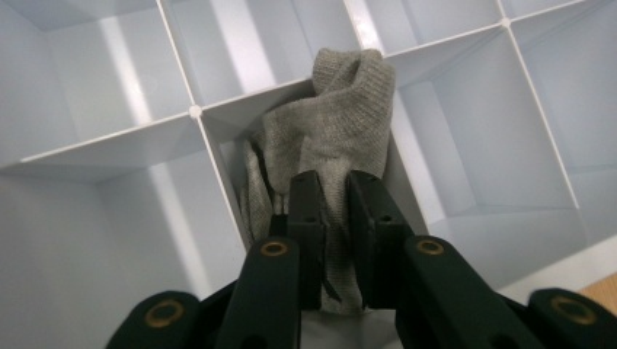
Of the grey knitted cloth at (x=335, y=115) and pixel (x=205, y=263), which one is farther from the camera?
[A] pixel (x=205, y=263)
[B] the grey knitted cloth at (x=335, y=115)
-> A
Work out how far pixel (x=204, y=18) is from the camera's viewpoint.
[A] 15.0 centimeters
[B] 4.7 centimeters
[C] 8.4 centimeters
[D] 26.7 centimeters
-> A
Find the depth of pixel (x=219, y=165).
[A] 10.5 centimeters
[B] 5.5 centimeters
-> A
